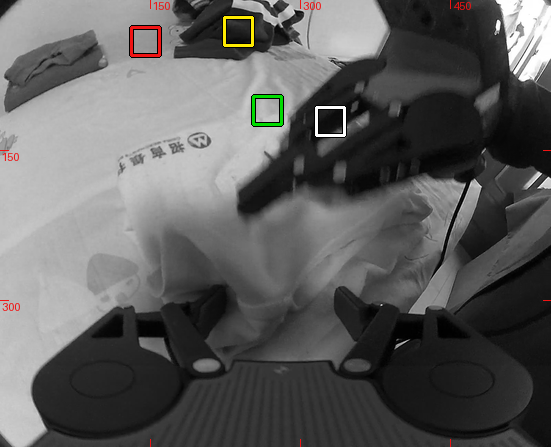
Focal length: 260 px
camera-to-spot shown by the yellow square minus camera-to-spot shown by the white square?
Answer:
0.242 m.
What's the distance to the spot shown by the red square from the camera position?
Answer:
0.412 m.
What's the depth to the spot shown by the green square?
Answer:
0.318 m.
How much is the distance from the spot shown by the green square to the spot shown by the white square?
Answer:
0.194 m.
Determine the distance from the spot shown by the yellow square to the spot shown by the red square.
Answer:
0.238 m.
